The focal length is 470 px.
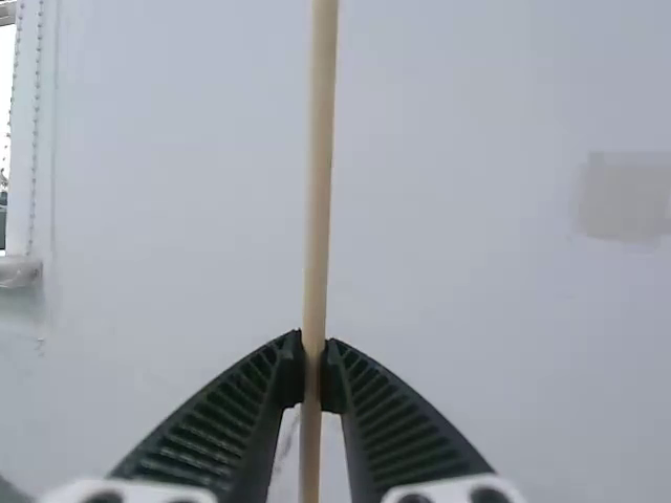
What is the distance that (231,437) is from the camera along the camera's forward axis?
8.8 centimetres

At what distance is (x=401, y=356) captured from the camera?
372 millimetres

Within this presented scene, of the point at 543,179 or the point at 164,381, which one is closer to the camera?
the point at 543,179

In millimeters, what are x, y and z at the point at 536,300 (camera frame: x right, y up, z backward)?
(132, -33, -330)

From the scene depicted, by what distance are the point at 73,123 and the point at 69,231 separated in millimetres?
110

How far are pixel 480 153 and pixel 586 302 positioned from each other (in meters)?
0.12

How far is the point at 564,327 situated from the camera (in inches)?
12.77

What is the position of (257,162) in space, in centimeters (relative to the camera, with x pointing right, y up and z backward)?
(-7.8, 7.8, -40.9)

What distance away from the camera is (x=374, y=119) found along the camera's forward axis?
366mm

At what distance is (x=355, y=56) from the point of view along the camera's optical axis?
368 millimetres

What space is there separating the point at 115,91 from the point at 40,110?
0.346 feet

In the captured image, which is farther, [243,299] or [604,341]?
[243,299]

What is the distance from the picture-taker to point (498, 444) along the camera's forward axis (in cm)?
34.8

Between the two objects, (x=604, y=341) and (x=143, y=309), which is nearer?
(x=604, y=341)

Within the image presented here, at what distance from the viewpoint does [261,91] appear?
40.3cm

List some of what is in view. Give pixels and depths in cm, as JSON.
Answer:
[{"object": "plain pale wall", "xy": [503, 315], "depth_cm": 34.0}]

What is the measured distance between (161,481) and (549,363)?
0.31m

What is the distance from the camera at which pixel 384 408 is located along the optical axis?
0.318 feet
